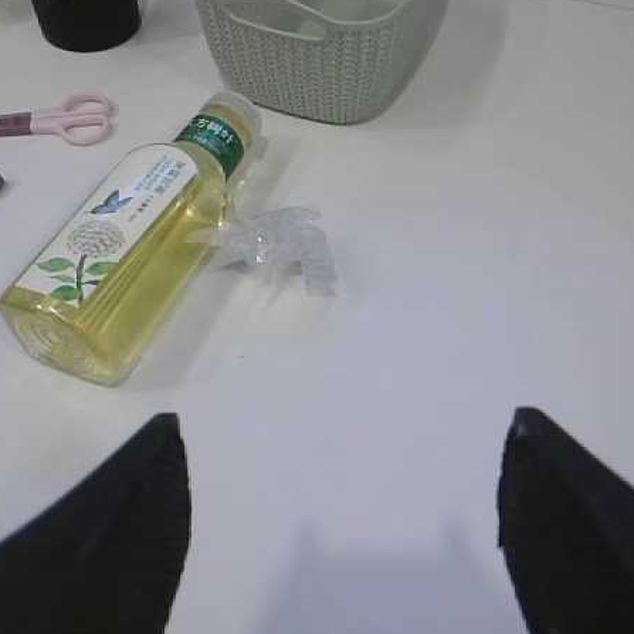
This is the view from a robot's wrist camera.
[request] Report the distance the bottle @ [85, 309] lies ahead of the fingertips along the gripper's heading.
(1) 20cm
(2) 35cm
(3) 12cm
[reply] (1) 20cm
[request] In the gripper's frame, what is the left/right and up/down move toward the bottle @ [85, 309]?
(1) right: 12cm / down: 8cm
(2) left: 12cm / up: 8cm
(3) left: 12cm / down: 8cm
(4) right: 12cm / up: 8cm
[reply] (3) left: 12cm / down: 8cm
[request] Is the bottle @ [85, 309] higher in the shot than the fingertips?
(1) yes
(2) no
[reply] (1) yes
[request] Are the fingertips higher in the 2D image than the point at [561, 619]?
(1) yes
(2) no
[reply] (1) yes
